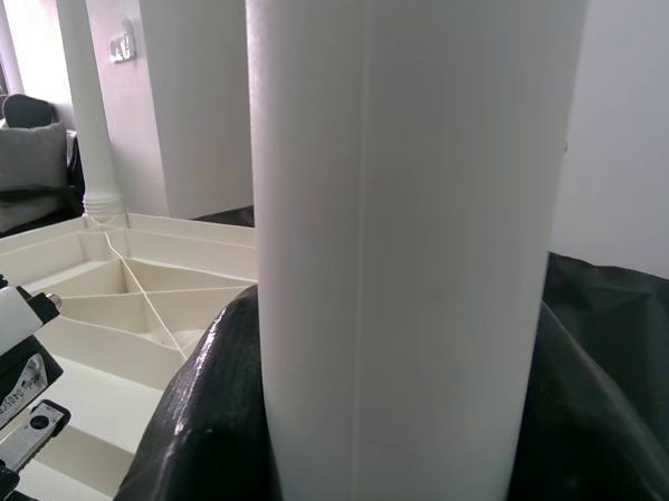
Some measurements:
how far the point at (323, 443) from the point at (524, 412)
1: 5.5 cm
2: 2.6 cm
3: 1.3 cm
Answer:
2
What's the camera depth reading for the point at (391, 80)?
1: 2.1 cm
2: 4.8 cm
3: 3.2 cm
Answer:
2
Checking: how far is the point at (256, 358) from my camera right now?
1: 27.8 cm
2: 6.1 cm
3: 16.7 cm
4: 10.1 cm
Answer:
2
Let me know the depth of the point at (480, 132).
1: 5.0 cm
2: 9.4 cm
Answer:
1
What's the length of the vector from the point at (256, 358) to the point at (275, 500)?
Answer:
1.9 cm
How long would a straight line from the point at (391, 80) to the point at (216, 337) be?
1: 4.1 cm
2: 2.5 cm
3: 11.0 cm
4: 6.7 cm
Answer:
1
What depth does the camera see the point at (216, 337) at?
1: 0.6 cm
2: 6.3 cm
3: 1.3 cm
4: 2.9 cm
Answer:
2
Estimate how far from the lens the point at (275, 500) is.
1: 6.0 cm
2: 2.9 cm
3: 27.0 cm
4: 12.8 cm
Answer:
1
